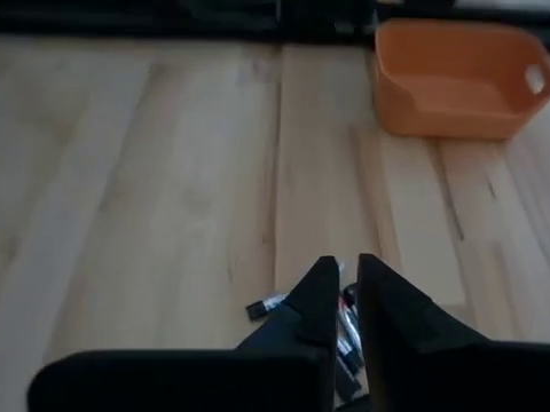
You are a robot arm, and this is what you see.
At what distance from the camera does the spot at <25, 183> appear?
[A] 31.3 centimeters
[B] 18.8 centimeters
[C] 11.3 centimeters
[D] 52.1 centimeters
[A]
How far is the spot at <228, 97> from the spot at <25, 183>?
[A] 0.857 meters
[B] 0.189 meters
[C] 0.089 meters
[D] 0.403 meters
[B]
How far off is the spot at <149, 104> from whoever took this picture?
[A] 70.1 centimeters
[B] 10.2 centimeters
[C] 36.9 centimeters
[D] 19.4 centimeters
[C]
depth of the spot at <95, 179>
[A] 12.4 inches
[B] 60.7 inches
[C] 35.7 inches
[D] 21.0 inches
[A]
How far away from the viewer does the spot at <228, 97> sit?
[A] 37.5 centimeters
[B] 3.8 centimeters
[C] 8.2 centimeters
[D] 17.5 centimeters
[A]
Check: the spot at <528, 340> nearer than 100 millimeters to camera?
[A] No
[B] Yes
[A]
